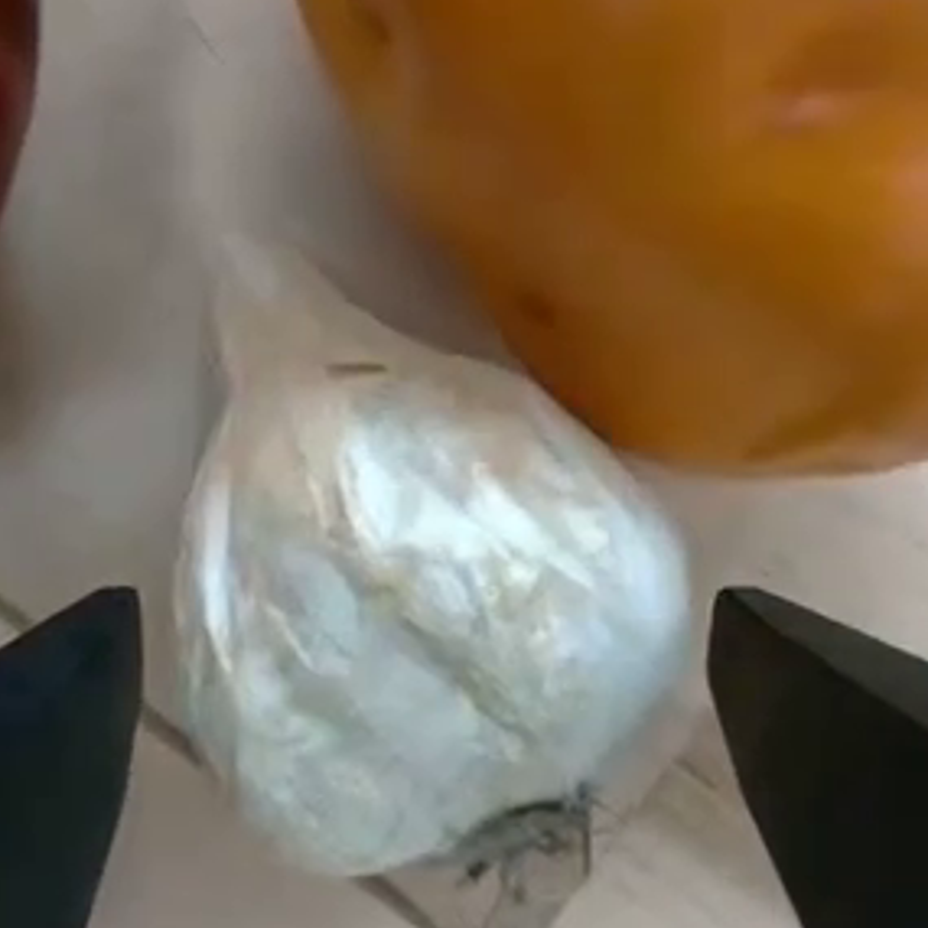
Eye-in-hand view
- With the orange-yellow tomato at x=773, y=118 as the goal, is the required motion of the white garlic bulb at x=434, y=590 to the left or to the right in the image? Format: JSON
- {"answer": "right"}
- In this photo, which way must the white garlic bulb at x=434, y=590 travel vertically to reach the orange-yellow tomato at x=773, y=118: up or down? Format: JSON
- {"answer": "up"}
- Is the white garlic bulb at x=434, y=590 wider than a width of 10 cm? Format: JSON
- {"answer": false}
